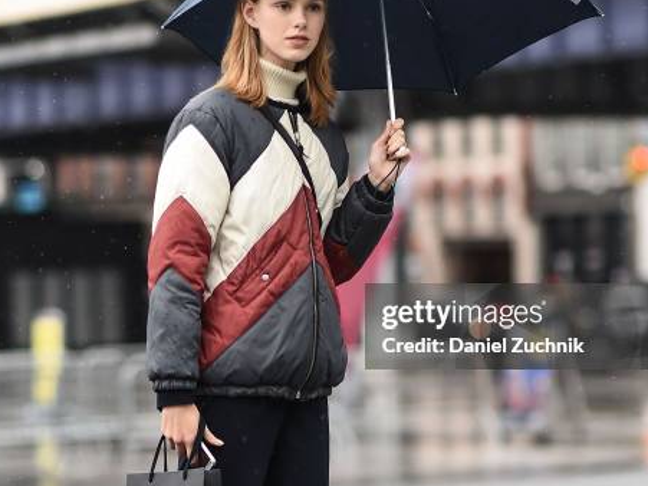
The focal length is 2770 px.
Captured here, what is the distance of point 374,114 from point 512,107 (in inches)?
52.7

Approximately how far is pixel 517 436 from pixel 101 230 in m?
12.1

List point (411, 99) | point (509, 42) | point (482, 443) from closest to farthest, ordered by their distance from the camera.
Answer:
1. point (509, 42)
2. point (411, 99)
3. point (482, 443)

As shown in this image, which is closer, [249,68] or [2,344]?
[249,68]

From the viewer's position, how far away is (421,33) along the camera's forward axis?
7.36 m

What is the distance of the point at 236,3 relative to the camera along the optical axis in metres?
6.46

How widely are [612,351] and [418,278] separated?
2.83 feet

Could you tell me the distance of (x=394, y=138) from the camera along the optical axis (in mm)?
6280

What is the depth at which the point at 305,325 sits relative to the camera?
599 centimetres

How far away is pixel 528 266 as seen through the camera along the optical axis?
1665 cm

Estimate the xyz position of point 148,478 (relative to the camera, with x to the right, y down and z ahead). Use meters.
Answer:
(-0.38, 0.50, 5.95)

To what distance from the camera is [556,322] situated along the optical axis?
1094 cm

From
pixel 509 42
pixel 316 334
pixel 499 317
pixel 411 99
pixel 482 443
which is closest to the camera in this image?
pixel 316 334

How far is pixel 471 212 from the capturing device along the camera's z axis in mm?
24814

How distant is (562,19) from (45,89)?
4881 mm

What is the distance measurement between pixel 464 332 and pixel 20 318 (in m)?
3.10

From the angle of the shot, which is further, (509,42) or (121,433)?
(121,433)

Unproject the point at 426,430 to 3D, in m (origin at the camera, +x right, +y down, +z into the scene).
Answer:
(0.89, 1.64, 24.26)

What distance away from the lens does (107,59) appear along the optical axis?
39.9 ft

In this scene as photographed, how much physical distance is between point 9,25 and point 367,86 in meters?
4.95

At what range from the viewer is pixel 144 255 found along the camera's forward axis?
10372mm

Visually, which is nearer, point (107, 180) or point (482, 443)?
point (107, 180)

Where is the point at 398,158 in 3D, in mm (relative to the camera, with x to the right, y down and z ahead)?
(169, -191, 6280)
